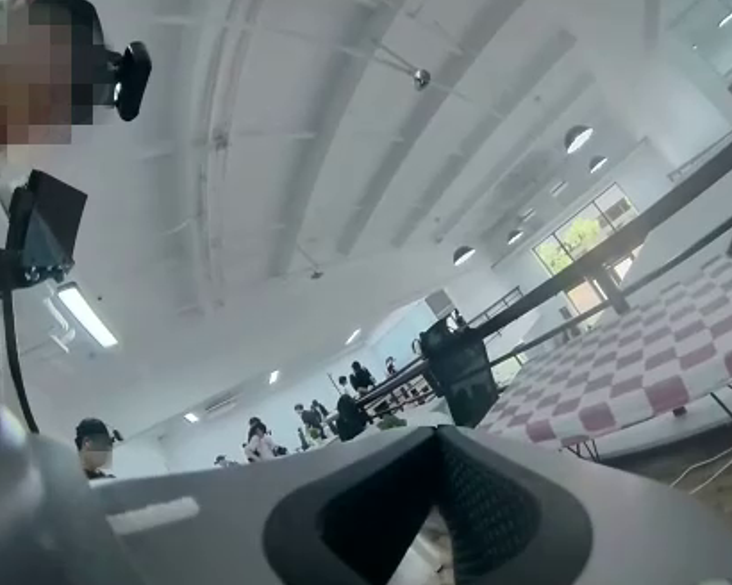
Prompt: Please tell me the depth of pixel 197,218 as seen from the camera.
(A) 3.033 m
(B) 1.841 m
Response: (A)

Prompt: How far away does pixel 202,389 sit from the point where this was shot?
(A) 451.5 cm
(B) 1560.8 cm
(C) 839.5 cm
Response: (A)

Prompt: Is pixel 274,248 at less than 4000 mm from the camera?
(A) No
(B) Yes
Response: (A)

